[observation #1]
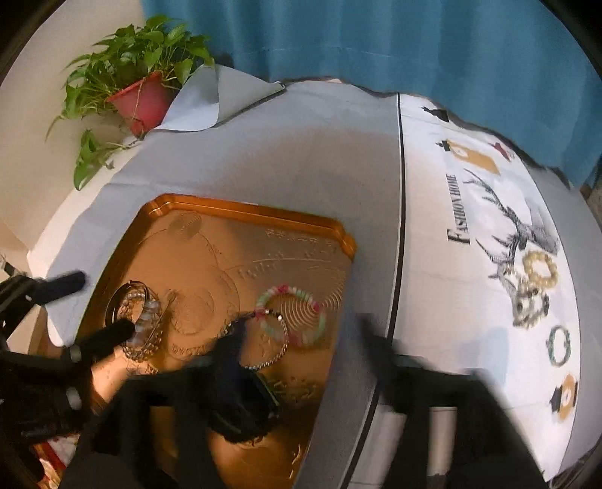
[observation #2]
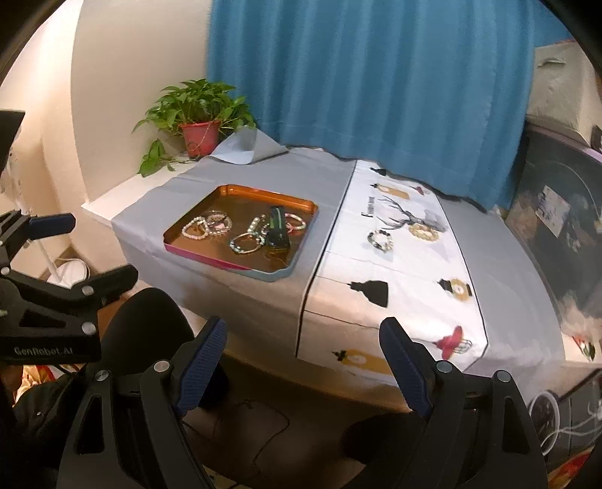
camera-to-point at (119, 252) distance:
538 mm
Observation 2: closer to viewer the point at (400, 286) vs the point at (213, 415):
the point at (400, 286)
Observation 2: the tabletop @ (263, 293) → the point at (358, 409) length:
606 mm
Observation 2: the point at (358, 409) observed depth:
642 mm
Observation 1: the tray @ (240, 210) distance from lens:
230 mm
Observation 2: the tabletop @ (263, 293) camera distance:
350 mm
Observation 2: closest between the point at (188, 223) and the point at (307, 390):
the point at (188, 223)
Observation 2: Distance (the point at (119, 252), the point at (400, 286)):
738 mm
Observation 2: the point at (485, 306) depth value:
338 mm
